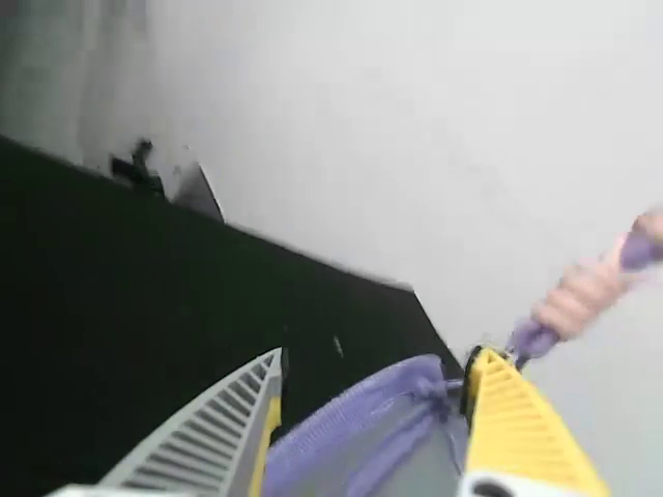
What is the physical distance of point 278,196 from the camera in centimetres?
117.2

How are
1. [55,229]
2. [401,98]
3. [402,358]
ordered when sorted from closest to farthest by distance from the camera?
[55,229] < [402,358] < [401,98]

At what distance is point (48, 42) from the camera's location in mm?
1581

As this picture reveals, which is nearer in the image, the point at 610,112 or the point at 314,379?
the point at 314,379

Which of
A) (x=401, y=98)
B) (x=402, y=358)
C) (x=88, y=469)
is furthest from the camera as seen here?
(x=401, y=98)

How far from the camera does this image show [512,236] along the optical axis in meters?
0.765

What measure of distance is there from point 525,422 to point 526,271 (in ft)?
2.299

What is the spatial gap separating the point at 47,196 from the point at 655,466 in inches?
32.46

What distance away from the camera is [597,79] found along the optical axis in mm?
739

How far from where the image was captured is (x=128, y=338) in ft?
1.157

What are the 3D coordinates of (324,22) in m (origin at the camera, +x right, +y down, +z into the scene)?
(0.011, -0.568, 1.217)

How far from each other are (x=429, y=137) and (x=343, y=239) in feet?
0.884

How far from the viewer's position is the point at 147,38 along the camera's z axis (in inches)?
63.86

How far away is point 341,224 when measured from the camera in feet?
3.320

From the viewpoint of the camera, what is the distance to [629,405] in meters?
0.685

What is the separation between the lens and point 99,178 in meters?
0.472

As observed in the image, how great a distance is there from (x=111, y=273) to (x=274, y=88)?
1.014 metres

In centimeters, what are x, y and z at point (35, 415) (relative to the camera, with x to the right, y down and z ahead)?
(-16.3, 9.9, 27.1)

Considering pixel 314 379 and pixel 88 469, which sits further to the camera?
pixel 314 379

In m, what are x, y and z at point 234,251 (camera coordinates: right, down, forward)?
(-0.097, 0.009, 0.533)

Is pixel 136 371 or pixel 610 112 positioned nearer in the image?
pixel 136 371

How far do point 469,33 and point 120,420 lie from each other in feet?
2.974

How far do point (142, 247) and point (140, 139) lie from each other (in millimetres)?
1455
